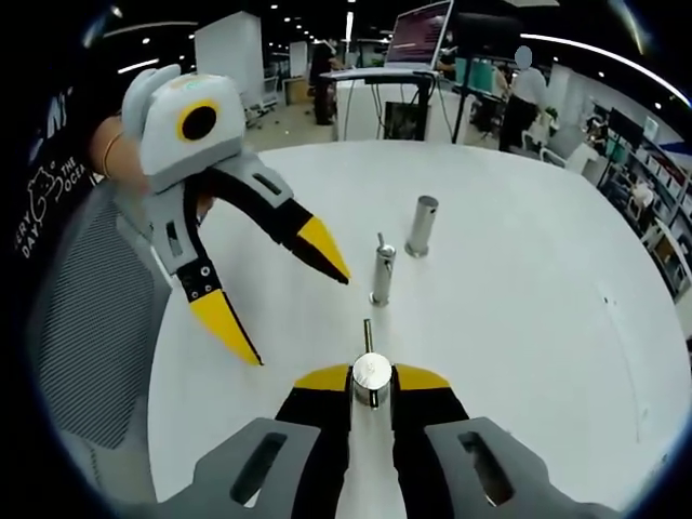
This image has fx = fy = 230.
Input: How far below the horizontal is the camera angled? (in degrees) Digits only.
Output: 49
